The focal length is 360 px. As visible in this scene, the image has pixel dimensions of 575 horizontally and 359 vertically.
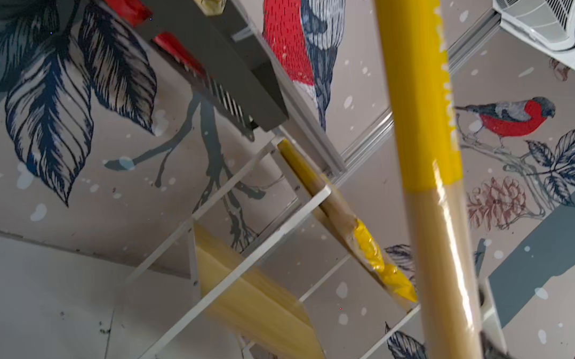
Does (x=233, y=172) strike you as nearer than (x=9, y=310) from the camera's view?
No

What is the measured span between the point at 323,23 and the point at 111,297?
1.804 ft

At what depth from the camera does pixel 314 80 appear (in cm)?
72.9

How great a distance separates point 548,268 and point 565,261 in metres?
0.03

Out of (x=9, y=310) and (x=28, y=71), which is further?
(x=28, y=71)

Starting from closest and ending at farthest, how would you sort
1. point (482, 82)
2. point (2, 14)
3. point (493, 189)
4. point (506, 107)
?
1. point (2, 14)
2. point (493, 189)
3. point (506, 107)
4. point (482, 82)

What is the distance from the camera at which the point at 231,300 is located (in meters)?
0.50

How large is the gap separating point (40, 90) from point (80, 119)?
56mm

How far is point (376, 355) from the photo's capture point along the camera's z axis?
0.73 metres

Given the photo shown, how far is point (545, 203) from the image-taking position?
0.67 m

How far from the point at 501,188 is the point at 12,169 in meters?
0.84

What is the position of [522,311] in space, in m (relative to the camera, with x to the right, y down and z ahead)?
(0.463, 0.242, 0.620)

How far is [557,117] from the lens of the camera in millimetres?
718

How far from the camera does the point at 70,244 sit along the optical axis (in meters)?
0.65

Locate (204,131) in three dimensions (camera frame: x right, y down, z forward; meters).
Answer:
(-0.137, -0.072, 0.671)

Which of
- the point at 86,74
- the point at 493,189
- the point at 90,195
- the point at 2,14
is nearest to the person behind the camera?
the point at 2,14

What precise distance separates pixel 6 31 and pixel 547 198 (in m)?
0.88

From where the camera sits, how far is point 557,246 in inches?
24.80

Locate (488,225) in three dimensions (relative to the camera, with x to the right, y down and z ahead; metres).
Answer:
(0.431, 0.091, 0.705)

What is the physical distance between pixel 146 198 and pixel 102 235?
0.09 metres

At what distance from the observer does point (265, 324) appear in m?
0.53

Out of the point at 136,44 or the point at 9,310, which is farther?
the point at 136,44

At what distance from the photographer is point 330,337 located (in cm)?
78.4
